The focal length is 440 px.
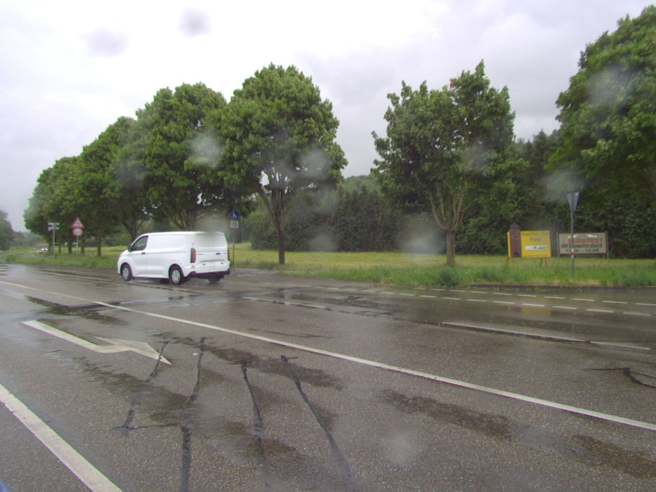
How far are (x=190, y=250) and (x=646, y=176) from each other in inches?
776

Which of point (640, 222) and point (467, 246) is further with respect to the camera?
point (467, 246)

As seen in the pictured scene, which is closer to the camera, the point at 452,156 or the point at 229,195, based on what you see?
the point at 452,156

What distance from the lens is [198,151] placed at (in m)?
23.0

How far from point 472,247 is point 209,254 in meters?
36.9

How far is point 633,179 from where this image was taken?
2383 cm

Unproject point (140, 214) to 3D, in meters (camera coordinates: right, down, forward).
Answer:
(-15.24, -2.46, 35.77)

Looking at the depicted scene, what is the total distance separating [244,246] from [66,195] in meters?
33.8

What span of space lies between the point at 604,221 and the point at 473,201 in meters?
24.3

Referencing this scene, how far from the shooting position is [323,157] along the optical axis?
2235 centimetres

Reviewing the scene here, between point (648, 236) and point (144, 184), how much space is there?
3872 centimetres

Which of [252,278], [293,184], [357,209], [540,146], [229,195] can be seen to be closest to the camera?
[252,278]

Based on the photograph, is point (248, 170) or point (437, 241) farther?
point (437, 241)

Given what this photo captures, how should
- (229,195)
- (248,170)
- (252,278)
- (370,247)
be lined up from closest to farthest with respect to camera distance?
(252,278) → (248,170) → (229,195) → (370,247)

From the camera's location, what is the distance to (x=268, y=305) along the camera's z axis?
10887 mm

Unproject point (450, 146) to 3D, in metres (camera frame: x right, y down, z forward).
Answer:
(5.43, -4.30, 19.76)

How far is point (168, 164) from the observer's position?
2792cm

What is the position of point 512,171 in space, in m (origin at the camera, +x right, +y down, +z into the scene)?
(8.22, -3.25, 19.87)

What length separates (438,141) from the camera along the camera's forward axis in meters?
19.4

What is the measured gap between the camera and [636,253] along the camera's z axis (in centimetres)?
3610

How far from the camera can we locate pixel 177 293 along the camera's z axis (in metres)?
16.0

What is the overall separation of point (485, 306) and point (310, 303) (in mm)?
7181

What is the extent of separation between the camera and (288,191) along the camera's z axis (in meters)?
26.4
